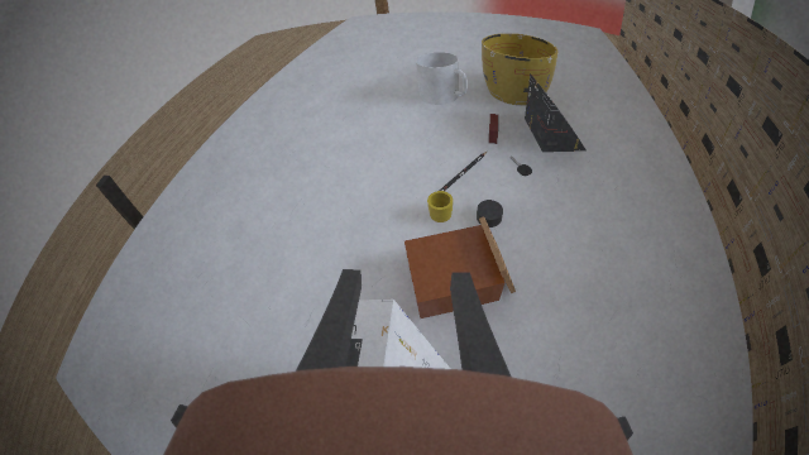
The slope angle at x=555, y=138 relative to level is 90 deg.
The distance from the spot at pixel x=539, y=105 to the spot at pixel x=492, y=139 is 11.2 cm.
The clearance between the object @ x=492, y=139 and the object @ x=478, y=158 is 2.9 cm.
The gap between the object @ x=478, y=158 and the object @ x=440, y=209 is 1.5 cm.
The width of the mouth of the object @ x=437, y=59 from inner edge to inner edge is 9.2 cm.
